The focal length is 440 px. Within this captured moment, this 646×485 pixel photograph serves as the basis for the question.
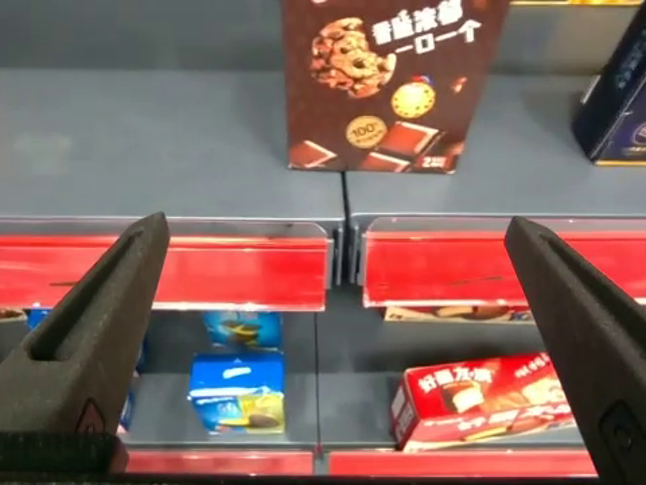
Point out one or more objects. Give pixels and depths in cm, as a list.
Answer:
- red edge strip [217, 270]: 22.1 cm

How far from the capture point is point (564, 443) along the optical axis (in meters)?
0.55

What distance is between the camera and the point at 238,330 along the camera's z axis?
1.885ft

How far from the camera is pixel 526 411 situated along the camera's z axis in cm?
48.9

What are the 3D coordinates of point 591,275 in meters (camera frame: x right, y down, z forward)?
(0.059, 0.007, 0.098)

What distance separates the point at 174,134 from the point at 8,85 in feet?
0.44

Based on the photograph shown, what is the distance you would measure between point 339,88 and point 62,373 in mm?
165

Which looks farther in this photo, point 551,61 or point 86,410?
point 551,61

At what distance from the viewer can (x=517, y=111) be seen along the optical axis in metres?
0.28

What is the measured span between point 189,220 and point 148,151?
2.40 inches

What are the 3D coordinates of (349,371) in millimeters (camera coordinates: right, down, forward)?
(36, 179, 612)

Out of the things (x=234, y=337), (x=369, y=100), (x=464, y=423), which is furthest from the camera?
(x=234, y=337)

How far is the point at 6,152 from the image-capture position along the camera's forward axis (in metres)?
0.24

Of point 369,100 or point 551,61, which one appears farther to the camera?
point 551,61

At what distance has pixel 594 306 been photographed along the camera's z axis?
0.09m

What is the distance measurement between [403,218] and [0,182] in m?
0.21

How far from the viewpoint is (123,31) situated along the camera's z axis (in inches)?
13.26

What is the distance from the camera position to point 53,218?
0.704ft
